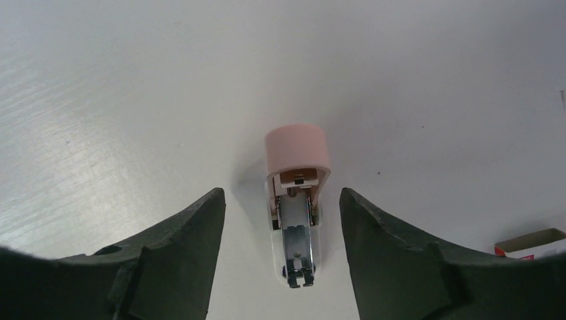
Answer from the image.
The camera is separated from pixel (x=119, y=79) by 14.7 cm.
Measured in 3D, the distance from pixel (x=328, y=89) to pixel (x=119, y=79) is 10.9 cm.
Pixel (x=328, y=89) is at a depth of 15.5 cm.
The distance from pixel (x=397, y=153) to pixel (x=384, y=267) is 9.4 cm.
